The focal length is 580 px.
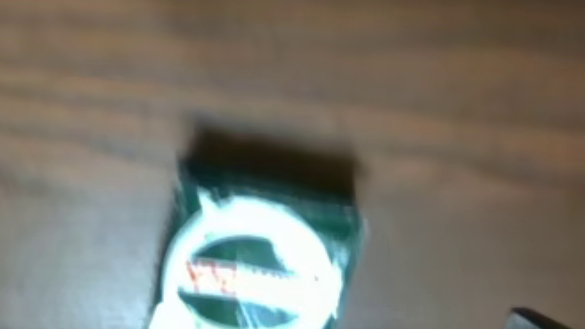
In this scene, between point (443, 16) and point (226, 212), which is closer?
point (226, 212)

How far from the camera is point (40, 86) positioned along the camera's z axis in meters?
0.194

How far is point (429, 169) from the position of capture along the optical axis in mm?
211

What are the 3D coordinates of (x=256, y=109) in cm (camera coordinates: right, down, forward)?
(-1.3, -1.9, 20.2)

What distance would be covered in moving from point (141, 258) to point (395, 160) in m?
0.098

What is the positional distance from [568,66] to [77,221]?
0.176 m

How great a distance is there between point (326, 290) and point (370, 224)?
3.7 cm

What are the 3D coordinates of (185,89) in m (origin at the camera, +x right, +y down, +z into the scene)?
(-0.037, -0.026, 0.198)

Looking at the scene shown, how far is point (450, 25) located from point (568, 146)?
5.8 cm

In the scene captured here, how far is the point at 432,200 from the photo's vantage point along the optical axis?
0.213 metres

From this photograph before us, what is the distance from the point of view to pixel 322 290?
186mm

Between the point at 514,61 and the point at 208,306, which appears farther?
the point at 514,61

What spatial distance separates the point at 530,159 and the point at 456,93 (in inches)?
1.36

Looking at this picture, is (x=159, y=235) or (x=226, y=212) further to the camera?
(x=159, y=235)

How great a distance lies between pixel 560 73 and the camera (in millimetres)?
208

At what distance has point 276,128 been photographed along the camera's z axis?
0.204 meters

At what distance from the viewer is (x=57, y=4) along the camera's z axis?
188 mm

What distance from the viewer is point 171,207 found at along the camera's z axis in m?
0.206

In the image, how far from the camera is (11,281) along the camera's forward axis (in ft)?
0.680

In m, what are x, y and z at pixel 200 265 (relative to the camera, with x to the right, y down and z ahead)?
(-0.030, 0.032, 0.181)

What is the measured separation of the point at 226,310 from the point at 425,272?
3.01 inches
